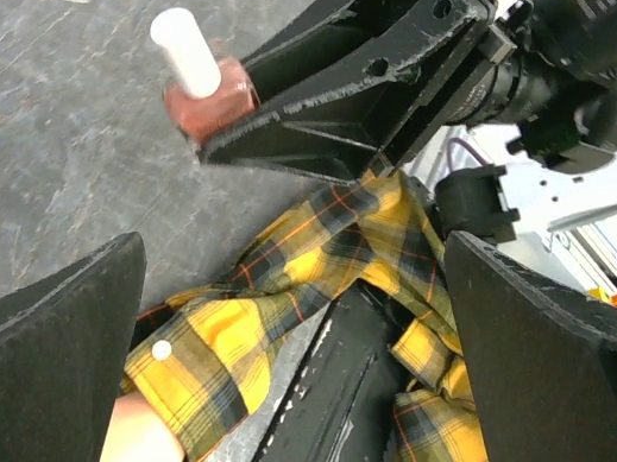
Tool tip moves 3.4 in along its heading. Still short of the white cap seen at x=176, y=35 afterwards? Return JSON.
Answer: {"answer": false}
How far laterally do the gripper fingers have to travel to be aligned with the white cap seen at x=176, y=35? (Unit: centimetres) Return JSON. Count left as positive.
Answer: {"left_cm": 3.9}
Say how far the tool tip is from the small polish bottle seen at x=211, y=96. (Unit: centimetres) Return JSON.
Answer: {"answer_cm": 7.4}
